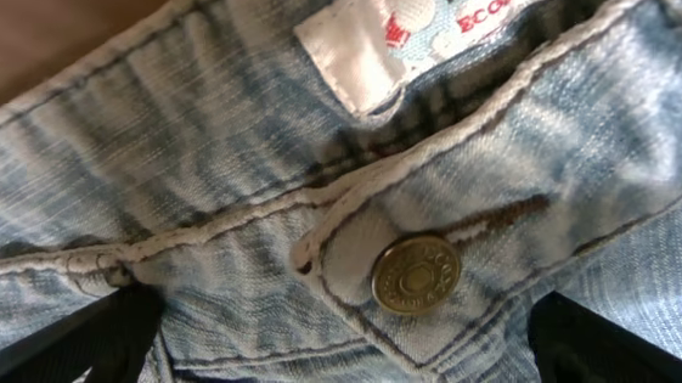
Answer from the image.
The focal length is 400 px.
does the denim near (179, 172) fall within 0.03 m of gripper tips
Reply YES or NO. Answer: NO
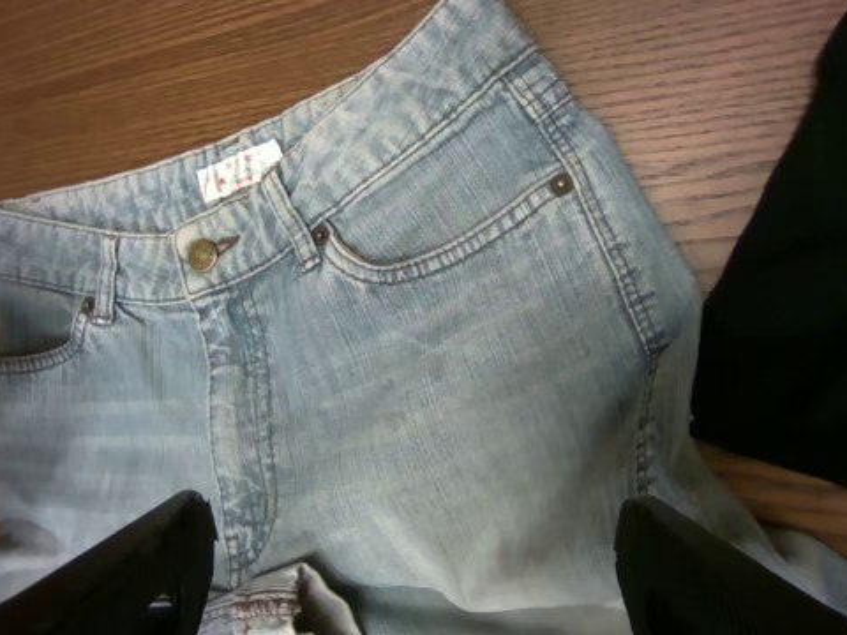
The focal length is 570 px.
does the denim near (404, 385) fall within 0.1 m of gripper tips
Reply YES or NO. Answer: NO
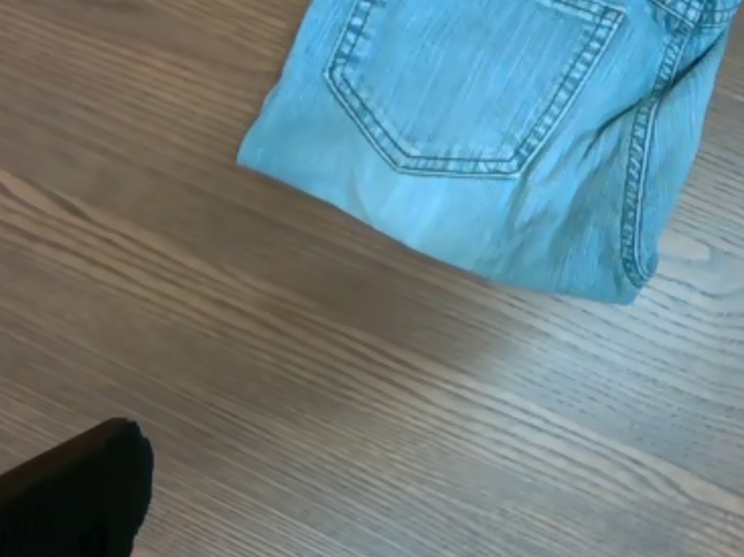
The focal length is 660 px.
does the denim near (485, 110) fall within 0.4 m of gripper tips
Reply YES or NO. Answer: YES
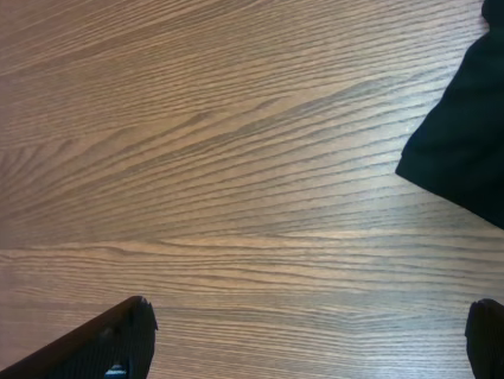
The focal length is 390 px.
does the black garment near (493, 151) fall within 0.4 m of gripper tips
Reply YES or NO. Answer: YES
